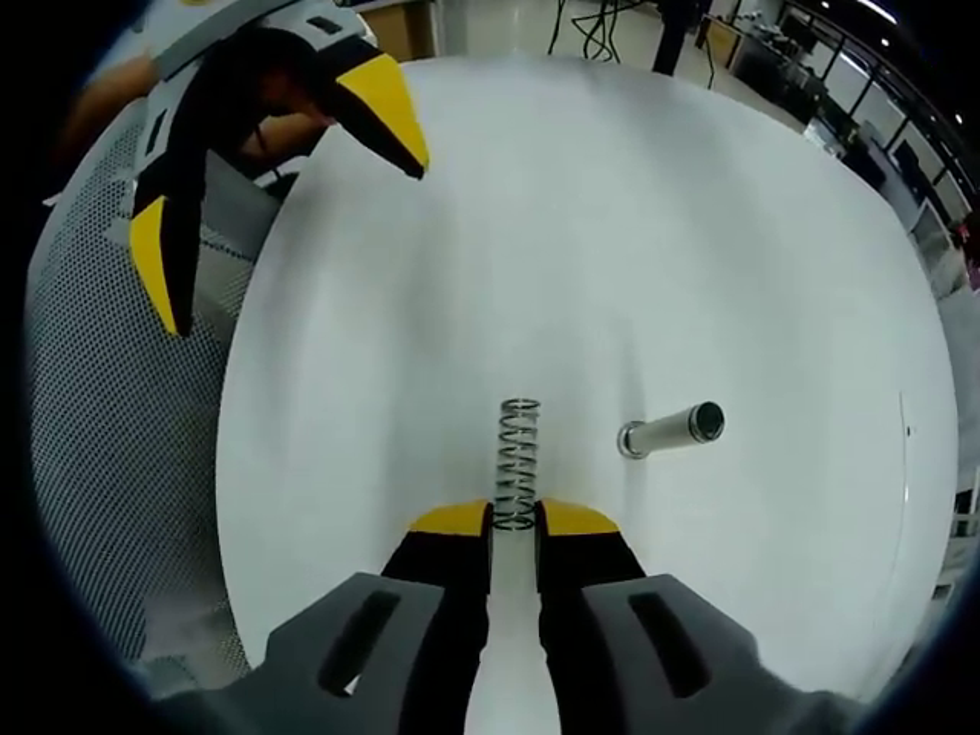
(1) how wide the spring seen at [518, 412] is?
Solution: 1.5cm or so.
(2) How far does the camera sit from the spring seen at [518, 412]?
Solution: That's 12.6cm.
